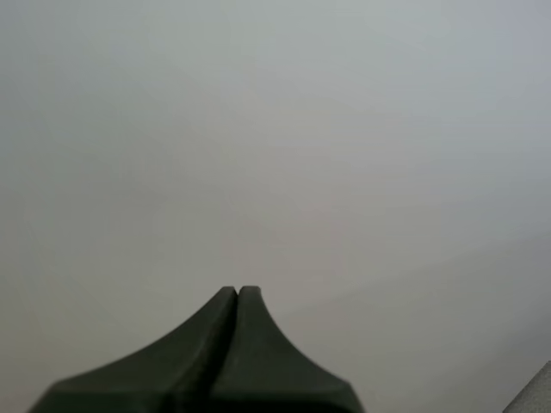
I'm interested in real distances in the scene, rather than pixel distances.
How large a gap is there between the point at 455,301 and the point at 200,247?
26.7cm

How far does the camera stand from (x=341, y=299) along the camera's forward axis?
344 mm

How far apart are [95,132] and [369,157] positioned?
0.221 metres

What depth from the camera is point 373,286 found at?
337mm

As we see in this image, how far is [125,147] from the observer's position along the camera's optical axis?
0.266 metres

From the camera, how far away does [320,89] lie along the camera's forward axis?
253 millimetres

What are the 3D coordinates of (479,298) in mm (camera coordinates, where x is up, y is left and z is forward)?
(-92, -210, 343)

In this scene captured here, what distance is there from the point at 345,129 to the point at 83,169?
0.716 feet

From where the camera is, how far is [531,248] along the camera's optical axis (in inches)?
12.52

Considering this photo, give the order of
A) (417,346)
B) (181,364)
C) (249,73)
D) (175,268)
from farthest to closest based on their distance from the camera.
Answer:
(417,346), (175,268), (249,73), (181,364)

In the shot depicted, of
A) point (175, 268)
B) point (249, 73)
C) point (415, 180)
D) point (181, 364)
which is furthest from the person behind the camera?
point (175, 268)

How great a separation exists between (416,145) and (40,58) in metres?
0.290

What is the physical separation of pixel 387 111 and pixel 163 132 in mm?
177

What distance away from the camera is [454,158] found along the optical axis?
0.280 metres

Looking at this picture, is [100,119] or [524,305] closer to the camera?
[100,119]

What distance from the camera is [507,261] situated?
0.324 metres

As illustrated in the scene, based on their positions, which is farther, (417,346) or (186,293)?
(417,346)

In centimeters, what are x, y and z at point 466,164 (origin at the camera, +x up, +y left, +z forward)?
(3.8, -16.0, 28.2)

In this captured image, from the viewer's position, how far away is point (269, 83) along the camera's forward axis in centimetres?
24.7

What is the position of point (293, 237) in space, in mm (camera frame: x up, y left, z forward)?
(-26, -14, 310)

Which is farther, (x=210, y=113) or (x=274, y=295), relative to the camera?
(x=274, y=295)

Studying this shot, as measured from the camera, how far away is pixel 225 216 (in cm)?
29.8

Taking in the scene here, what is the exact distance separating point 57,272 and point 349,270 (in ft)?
0.927
